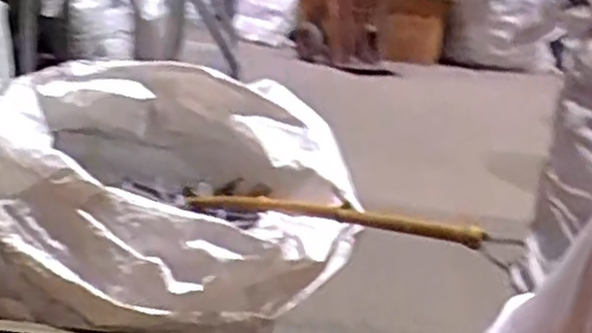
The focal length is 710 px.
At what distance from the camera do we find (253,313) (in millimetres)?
899

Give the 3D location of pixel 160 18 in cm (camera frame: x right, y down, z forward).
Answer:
(-52.6, -57.2, 274.5)

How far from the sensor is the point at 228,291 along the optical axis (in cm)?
86.6

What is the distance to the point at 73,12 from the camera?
7.806 feet

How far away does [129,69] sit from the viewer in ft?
3.69

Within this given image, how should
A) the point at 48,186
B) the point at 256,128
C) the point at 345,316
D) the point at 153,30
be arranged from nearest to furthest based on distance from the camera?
the point at 48,186, the point at 256,128, the point at 345,316, the point at 153,30

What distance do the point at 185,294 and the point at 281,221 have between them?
0.16 meters

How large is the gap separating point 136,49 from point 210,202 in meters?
1.87

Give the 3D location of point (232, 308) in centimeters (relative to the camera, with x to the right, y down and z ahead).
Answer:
(-7.9, 17.5, 88.1)

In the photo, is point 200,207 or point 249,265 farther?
point 200,207

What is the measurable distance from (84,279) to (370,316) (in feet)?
2.14

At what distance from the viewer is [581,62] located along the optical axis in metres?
1.38

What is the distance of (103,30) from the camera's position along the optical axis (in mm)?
2574

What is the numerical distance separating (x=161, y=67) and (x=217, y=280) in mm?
410

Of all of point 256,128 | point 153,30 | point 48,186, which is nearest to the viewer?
point 48,186

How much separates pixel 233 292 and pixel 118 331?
14.3 cm

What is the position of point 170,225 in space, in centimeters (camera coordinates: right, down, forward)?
(-14.7, 6.9, 82.6)

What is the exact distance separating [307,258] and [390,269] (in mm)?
483

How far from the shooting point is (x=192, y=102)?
1.21m

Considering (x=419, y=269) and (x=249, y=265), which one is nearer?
(x=249, y=265)

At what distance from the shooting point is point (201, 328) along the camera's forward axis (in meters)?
0.87

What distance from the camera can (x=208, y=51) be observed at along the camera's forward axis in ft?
7.22

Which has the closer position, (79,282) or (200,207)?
(79,282)
